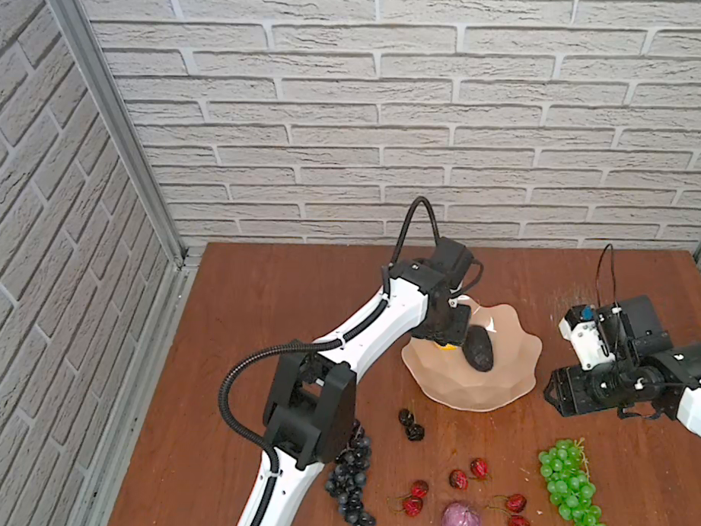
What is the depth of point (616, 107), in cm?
102.4
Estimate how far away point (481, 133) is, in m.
1.065
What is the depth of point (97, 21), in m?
0.890
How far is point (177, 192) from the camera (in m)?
1.153
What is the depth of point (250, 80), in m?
0.981
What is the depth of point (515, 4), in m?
0.876
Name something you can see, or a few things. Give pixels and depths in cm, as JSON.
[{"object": "purple fake fig", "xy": [461, 523], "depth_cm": 81.8}, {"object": "green grape bunch", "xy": [565, 466], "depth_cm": 88.4}, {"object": "black cherry pair", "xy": [413, 432], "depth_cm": 94.1}]
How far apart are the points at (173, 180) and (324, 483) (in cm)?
69.9
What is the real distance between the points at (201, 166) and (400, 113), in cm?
41.8
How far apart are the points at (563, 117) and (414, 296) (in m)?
0.529
